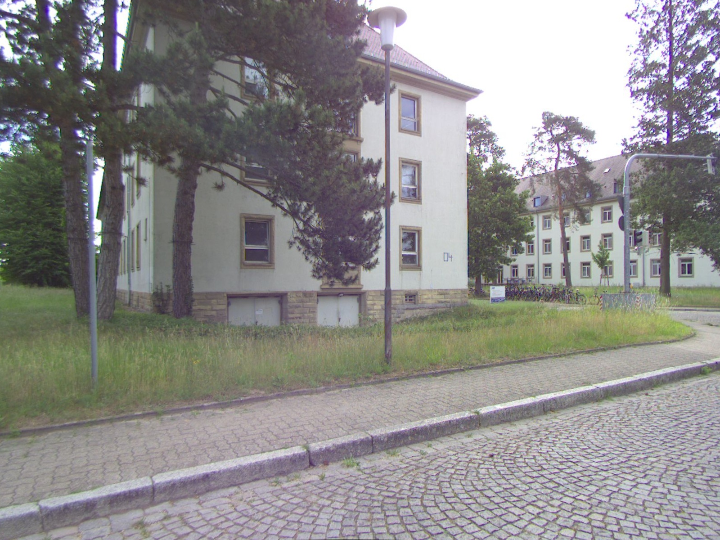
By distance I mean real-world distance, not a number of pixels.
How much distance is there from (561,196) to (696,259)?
16.1m

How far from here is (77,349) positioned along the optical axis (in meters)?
6.38

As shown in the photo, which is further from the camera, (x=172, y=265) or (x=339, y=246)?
(x=172, y=265)

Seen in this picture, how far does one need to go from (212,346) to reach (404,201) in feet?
56.7

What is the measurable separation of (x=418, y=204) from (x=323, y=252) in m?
12.5

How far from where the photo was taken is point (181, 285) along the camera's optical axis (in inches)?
546

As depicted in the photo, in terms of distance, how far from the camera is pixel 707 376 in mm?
7319

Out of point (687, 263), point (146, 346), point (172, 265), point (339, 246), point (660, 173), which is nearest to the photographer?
point (146, 346)

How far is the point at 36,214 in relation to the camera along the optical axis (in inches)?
1622

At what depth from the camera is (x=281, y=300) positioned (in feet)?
65.3

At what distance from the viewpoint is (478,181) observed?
37.8 meters

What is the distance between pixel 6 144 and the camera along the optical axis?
884 centimetres

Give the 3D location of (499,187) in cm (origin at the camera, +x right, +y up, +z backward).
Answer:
(1188, 671, -3802)

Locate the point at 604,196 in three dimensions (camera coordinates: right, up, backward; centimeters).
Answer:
(3203, 926, -5862)

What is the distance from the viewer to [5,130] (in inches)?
345

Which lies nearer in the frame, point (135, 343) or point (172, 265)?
point (135, 343)

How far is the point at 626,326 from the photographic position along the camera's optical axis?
37.0 ft

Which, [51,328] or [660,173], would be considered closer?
[51,328]

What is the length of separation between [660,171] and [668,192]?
1.60 meters

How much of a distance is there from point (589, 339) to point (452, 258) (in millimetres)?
16007

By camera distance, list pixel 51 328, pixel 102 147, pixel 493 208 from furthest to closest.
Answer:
pixel 493 208
pixel 51 328
pixel 102 147

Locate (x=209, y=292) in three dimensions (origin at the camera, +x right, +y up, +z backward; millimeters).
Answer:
(-6134, -893, -17962)

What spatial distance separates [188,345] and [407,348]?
359 centimetres
